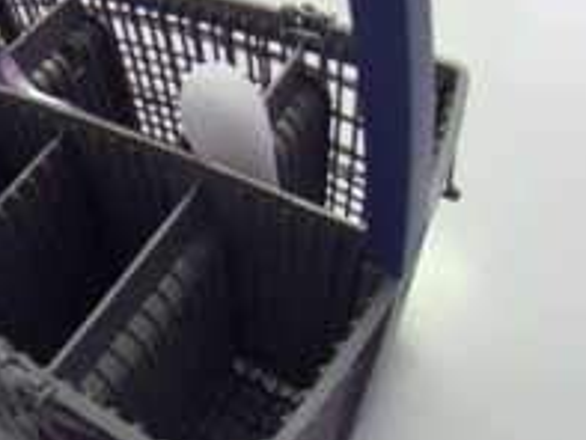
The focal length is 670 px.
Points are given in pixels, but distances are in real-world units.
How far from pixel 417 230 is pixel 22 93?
0.438 ft

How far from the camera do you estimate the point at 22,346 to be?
0.214m

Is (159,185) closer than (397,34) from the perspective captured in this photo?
No

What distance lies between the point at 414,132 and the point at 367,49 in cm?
2.0

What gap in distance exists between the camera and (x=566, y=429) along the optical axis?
10.29 inches

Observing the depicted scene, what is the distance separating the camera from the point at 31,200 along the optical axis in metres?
0.198

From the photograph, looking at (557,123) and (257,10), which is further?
(557,123)

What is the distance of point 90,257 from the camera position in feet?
0.766

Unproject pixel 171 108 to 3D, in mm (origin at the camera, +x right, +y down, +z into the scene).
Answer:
(-52, -48, 288)

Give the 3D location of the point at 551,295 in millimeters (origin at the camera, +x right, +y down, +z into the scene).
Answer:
(124, 31, 300)

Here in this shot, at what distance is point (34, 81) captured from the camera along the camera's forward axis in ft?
0.798

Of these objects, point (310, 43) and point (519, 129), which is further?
point (519, 129)

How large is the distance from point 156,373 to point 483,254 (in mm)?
182

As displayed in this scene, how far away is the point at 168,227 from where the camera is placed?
0.591ft

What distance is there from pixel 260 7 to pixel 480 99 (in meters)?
0.185

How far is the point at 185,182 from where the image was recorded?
0.634 ft

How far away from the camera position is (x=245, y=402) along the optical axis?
249 millimetres

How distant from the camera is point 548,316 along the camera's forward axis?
0.293 metres

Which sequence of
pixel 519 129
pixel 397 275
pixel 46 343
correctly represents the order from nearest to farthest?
pixel 397 275 → pixel 46 343 → pixel 519 129

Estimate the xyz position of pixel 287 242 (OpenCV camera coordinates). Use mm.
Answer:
(-2, 6, 187)

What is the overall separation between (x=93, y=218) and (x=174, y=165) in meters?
0.053

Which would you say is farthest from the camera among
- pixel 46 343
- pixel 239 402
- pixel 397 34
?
pixel 239 402

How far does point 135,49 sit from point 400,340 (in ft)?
0.535
